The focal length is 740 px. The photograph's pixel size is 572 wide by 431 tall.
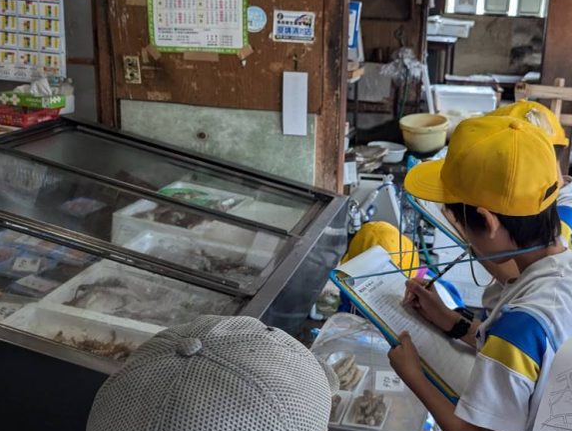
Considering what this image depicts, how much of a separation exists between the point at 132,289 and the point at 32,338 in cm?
48

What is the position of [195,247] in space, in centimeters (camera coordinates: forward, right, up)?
(313, -37, -13)

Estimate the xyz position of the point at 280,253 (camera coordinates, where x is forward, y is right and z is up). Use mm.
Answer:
(3064, -20, -158)

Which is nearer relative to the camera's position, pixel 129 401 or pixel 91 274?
pixel 129 401

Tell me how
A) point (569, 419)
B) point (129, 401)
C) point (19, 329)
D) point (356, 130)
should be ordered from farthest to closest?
point (356, 130) → point (19, 329) → point (569, 419) → point (129, 401)

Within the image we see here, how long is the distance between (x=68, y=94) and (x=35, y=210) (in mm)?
1315

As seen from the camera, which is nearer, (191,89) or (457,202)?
(457,202)

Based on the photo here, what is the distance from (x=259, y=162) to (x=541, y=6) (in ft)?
36.7

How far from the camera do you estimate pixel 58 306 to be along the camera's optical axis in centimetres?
257

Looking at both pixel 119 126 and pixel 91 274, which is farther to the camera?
pixel 119 126

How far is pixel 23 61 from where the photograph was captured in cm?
438

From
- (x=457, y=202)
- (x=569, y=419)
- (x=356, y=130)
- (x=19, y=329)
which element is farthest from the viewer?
(x=356, y=130)

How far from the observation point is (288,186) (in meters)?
3.95

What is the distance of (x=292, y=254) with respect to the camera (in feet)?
9.91

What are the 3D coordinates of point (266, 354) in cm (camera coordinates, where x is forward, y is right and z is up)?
(103, -3, -19)

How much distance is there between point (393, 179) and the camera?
571 cm

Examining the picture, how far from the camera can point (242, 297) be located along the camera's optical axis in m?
2.61

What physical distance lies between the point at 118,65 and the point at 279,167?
1.05 meters

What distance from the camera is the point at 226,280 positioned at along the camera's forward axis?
2.74m

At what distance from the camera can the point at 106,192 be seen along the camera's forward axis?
3529 millimetres

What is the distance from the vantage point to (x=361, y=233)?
3.31 meters

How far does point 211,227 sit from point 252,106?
40.0 inches

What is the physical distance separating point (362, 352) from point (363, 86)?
598cm
